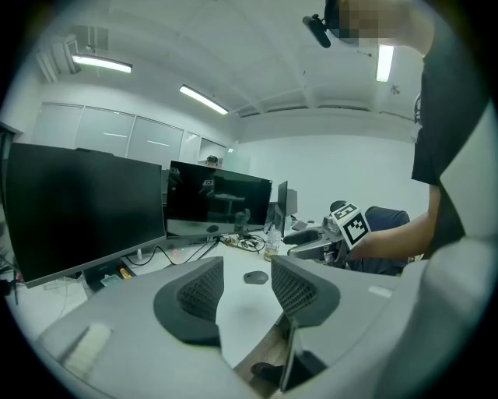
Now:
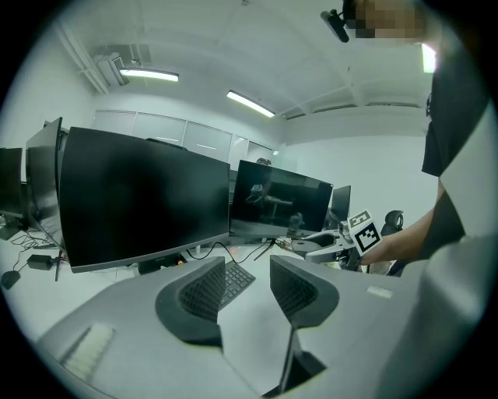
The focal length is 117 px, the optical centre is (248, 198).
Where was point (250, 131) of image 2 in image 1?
[203, 128]
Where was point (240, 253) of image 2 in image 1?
[182, 255]
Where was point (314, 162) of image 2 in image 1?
[266, 159]
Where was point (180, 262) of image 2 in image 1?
[121, 269]
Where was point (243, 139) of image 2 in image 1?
[196, 136]
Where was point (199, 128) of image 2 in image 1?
[149, 124]
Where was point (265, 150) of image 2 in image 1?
[218, 147]
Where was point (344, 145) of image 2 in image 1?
[293, 143]
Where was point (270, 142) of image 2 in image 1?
[223, 139]
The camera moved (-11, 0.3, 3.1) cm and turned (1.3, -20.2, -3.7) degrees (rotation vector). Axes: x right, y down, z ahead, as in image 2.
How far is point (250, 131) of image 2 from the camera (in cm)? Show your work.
Same point in image 1: (203, 128)
Lens distortion: too large to triangulate
Depth ≈ 313.6 cm
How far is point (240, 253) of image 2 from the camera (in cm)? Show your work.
Same point in image 1: (182, 255)
Lens distortion: too large to triangulate
Depth ≈ 58.4 cm
